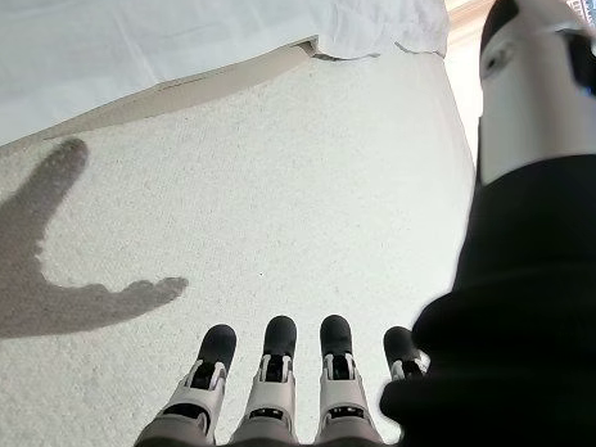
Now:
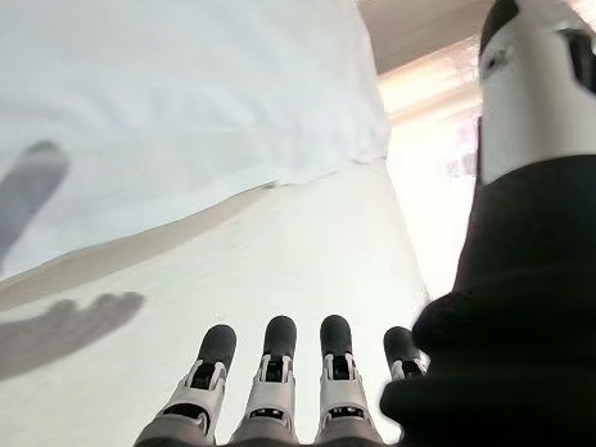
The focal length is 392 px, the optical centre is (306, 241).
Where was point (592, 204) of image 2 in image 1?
on the gripper
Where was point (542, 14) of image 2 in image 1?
on the gripper
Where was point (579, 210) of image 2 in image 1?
on the gripper
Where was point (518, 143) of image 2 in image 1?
on the gripper
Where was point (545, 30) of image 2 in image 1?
on the gripper
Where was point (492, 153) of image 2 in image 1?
on the gripper
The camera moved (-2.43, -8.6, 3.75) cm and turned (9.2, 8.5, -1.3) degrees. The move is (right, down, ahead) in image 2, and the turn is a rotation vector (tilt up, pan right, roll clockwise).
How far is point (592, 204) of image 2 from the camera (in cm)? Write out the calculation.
In image 1: it moves with the camera, so can't triangulate
Depth: about 5.1 cm
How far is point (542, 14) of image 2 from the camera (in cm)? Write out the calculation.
In image 1: it moves with the camera, so can't triangulate
Depth: about 6.6 cm
